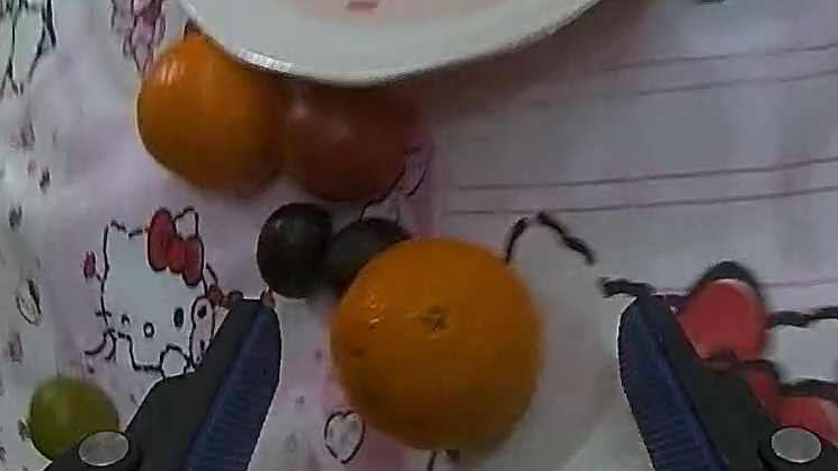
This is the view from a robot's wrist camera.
The large orange at 435,329 sits 12.6 cm from the camera.
The real-world width of the large orange at 435,329 is close to 4.1 cm.
